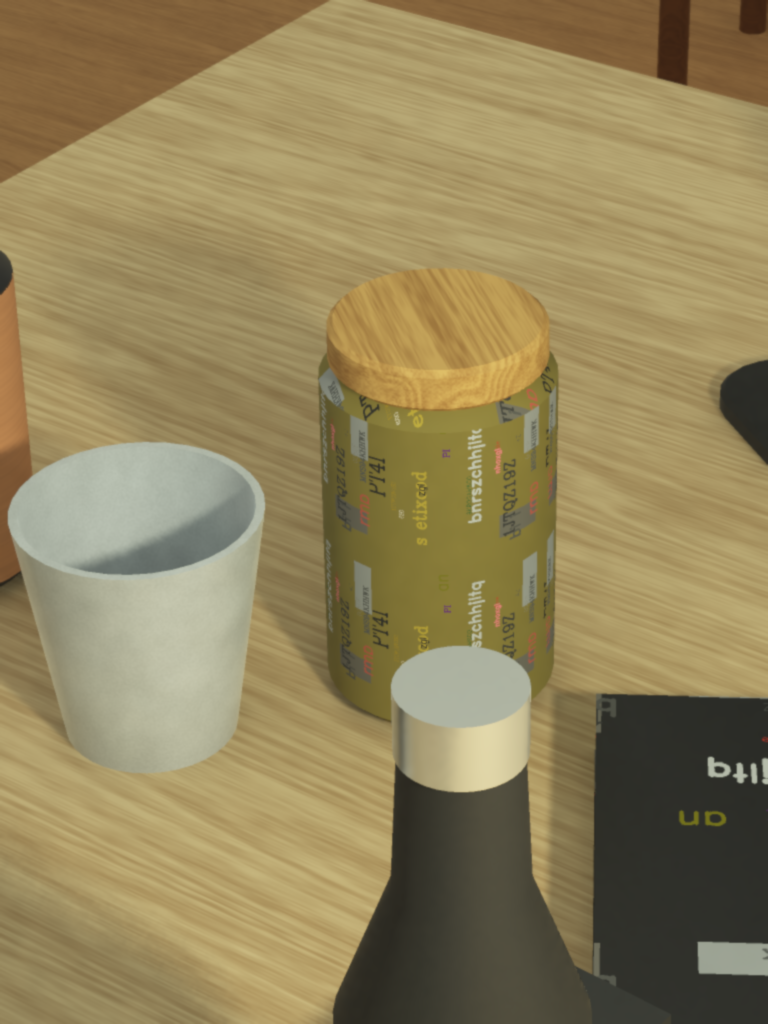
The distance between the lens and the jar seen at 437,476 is 94.7 centimetres.
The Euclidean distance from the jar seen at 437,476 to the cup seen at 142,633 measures 10.7 centimetres.
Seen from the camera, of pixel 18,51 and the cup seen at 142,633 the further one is pixel 18,51.
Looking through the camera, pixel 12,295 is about 104.1 centimetres away.
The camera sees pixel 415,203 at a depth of 134.4 centimetres.
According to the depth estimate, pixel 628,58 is 301.2 centimetres from the camera.
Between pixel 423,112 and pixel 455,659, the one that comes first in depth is pixel 455,659.
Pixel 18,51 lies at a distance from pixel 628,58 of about 62.5 centimetres.
